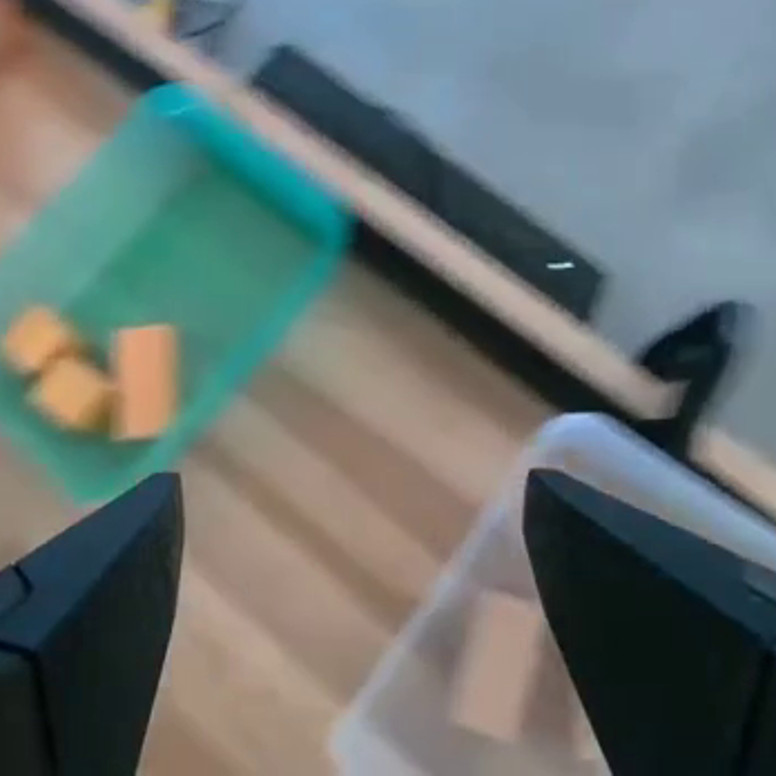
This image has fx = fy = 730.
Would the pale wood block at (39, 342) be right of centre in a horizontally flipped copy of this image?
Yes
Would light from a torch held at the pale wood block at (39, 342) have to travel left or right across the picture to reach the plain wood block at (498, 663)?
Right
